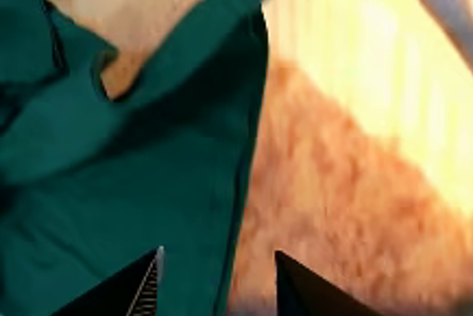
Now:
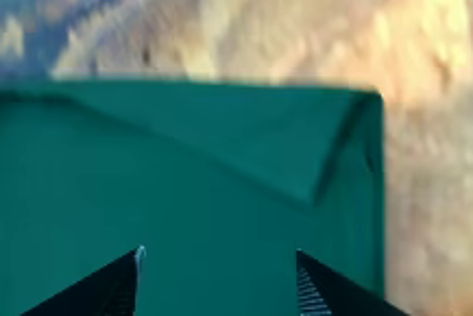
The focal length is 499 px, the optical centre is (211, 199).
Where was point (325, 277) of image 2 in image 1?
on the gripper
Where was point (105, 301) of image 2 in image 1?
on the gripper
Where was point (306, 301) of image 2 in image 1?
on the gripper
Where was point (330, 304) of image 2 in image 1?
on the gripper
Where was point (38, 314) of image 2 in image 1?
on the gripper
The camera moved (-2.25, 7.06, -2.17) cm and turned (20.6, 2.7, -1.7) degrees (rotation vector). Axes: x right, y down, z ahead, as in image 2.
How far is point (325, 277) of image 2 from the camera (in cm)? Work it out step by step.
Match in image 1: it moves with the camera, so can't triangulate
Depth ~ 14.2 cm
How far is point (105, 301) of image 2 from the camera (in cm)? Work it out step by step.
Match in image 1: it moves with the camera, so can't triangulate
Depth ~ 12.9 cm
